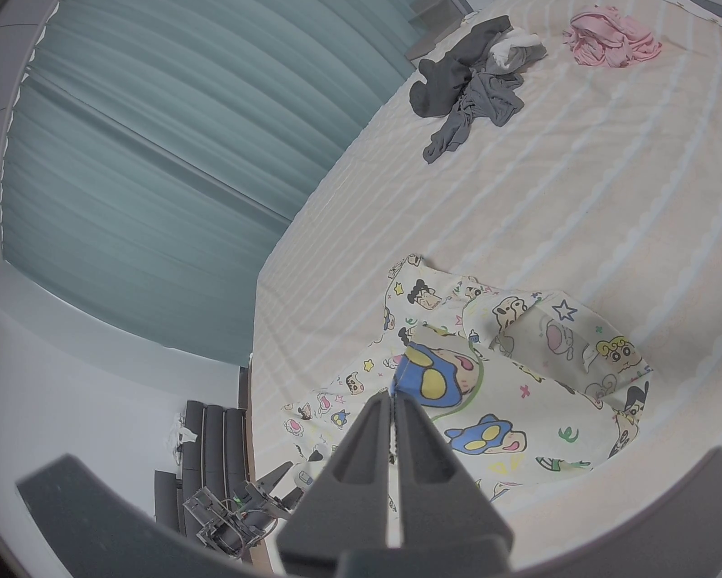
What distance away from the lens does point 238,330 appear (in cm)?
202.8

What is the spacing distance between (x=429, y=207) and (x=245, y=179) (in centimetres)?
127.2

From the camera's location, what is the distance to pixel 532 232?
26.4 centimetres

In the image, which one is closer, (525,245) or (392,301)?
(525,245)

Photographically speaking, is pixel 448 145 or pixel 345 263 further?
pixel 345 263

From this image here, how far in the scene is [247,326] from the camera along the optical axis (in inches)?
79.74

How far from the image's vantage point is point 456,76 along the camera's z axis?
0.387 meters

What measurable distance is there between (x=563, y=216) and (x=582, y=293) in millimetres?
112

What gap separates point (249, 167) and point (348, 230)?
987 millimetres

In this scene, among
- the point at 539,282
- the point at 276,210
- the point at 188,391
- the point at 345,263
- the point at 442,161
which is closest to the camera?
the point at 539,282

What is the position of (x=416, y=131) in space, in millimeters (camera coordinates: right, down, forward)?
(161, -473, 600)

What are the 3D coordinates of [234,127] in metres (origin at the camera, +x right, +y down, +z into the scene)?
(-0.731, -0.878, 1.055)

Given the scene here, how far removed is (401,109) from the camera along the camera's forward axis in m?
0.756

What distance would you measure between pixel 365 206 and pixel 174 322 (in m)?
1.973

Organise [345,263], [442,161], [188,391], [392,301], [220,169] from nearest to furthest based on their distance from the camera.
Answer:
[392,301] < [442,161] < [345,263] < [220,169] < [188,391]

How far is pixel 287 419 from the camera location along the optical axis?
523mm

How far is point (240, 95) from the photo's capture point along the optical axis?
953mm

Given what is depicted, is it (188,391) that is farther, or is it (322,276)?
(188,391)

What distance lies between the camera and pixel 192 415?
1626 mm

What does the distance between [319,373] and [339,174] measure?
0.807 metres

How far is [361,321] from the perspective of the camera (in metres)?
0.487

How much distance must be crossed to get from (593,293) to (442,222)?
0.907ft

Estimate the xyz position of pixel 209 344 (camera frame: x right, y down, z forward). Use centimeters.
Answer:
(-141.5, 52.4, 197.6)
